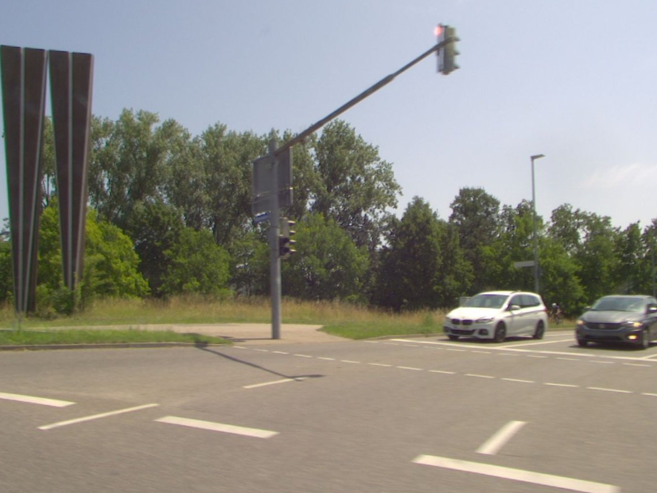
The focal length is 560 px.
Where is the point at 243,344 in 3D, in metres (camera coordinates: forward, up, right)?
(14.29, -2.42, -2.18)

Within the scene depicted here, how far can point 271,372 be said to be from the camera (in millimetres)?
9570

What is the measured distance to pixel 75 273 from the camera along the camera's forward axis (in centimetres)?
2495

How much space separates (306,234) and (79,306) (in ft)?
121

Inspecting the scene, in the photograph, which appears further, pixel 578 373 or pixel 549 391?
pixel 578 373

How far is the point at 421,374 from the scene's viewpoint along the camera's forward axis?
385 inches

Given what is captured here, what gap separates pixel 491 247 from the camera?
70.6m

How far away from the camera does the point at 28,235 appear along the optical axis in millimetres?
24789

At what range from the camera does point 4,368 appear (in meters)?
9.52

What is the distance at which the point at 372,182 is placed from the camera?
78.2 metres

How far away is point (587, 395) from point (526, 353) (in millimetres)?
6249

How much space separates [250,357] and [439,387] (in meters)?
4.74

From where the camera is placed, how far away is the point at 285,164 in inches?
662

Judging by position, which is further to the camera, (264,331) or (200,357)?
(264,331)

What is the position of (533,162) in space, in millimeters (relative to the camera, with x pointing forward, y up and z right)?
(28434, 3966, 10143)

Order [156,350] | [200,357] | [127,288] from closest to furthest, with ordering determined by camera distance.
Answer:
[200,357]
[156,350]
[127,288]

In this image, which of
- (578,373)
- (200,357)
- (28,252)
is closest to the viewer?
(578,373)

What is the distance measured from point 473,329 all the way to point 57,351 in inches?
452

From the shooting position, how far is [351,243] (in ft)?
201

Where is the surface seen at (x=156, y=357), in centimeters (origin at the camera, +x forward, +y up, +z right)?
(1116, -215, -346)

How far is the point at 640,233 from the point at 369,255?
32.1 m

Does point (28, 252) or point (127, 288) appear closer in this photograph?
point (28, 252)

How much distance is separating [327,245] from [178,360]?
52.6 m
